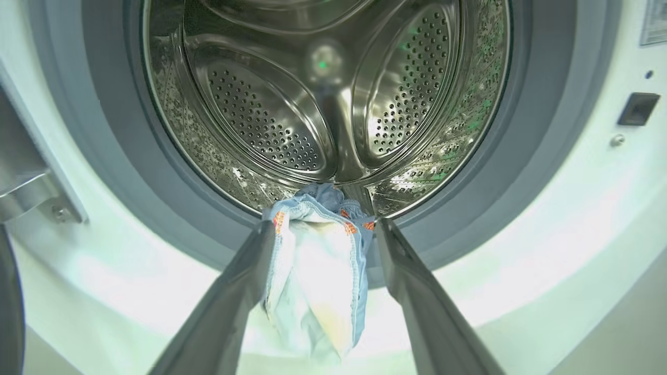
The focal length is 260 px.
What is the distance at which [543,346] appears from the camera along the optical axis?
0.26 meters

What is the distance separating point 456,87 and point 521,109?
0.32 m

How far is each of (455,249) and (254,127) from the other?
41.9 centimetres

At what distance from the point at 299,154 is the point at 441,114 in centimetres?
28.5

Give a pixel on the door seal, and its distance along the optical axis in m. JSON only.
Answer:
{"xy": [526, 156], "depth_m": 0.172}

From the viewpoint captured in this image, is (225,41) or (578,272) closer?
(578,272)

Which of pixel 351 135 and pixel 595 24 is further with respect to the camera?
pixel 351 135

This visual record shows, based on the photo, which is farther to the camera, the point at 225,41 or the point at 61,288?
the point at 225,41

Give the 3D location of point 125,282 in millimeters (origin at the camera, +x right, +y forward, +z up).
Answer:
(-165, 199, -81)

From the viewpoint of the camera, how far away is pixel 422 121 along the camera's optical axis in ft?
1.66

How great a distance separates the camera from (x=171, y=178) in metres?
0.20

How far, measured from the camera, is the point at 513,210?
18.6cm

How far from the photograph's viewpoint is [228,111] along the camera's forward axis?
483 mm

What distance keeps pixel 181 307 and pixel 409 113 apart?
0.47 m

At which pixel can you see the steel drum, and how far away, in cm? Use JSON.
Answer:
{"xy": [271, 114], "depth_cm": 48.9}

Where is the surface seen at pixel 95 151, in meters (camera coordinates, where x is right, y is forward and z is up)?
(-0.141, 0.148, 0.018)

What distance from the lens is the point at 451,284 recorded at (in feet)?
0.74

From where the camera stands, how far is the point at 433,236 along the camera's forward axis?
8.47 inches

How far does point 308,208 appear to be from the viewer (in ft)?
0.86
